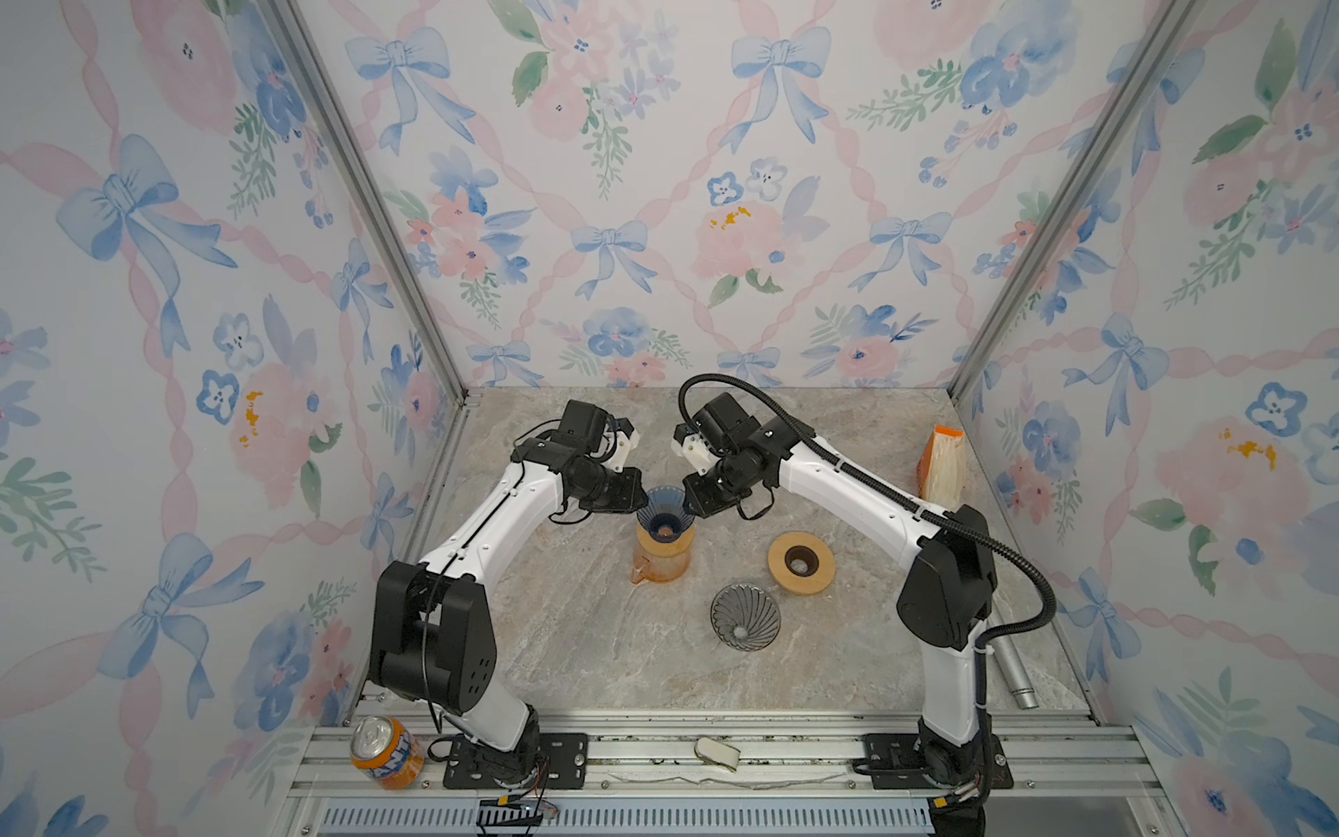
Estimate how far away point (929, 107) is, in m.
0.815
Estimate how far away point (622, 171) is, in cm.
88.8
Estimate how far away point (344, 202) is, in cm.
85.6
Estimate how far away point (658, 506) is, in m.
0.873
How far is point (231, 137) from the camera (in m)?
0.631
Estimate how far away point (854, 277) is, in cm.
104.7
